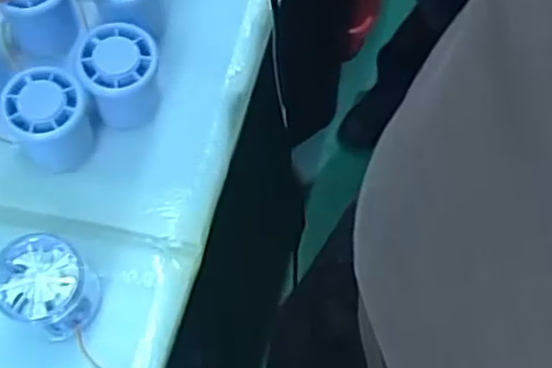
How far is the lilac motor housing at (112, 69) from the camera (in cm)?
47.3
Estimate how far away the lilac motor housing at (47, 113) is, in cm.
46.5
